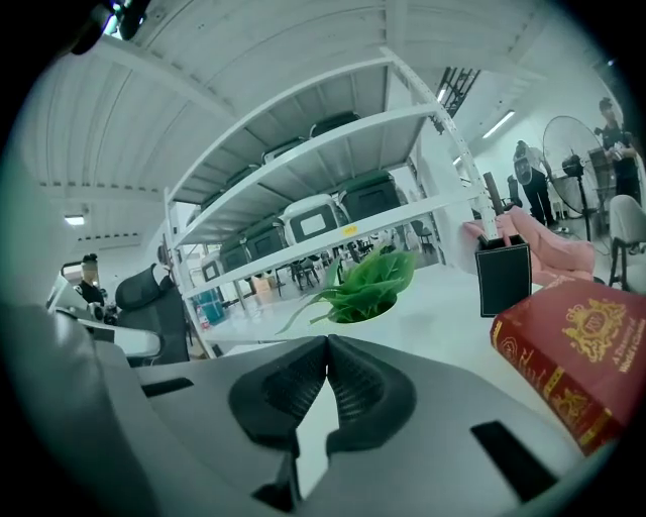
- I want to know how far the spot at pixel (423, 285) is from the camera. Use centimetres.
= 82.3
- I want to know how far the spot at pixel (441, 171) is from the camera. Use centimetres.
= 82.2
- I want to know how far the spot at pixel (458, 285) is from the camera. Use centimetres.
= 65.1
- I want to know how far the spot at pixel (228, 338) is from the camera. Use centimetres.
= 88.2
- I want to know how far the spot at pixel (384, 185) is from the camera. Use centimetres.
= 66.6
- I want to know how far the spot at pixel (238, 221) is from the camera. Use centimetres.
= 114.8
